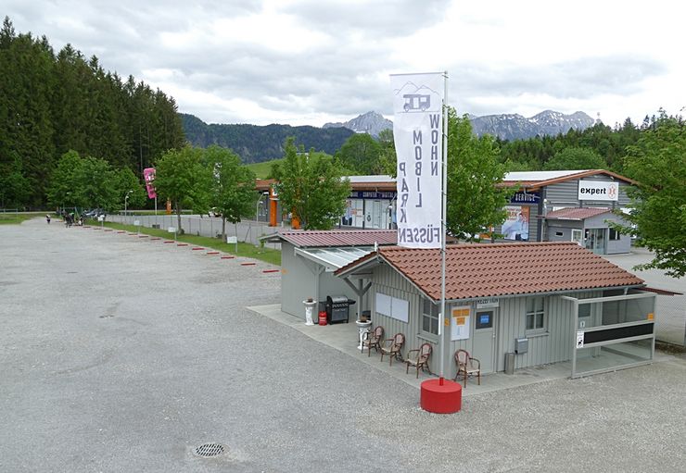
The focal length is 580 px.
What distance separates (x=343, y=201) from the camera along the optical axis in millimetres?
35688

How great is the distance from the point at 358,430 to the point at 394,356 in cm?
465

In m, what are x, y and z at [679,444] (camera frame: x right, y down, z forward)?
(5.72, 3.55, 9.84)

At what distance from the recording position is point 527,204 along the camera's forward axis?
132 feet

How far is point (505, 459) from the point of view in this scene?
917cm

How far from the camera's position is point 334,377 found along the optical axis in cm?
1329

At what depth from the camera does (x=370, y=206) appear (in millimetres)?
52688

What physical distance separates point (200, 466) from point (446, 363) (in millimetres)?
6254

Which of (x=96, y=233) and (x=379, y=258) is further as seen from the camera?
(x=96, y=233)

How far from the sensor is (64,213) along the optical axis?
244 ft

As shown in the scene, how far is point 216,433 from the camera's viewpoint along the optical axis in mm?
10086

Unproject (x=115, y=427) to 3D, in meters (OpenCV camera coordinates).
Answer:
(-4.04, 3.39, 10.26)

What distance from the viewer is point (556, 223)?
3897 centimetres

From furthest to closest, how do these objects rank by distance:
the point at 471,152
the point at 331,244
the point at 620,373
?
the point at 471,152 → the point at 331,244 → the point at 620,373

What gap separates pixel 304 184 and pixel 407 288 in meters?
20.9

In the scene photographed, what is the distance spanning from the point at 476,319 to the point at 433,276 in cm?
141

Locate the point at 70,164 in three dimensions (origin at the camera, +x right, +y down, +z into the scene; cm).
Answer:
(-3754, -998, 7975)

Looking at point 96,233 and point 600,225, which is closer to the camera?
point 600,225

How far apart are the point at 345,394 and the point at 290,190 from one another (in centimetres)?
2326

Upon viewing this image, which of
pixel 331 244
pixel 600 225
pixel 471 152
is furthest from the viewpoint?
pixel 600 225

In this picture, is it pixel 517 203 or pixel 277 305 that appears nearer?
pixel 277 305

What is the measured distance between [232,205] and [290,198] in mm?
10005

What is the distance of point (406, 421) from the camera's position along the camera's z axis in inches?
422
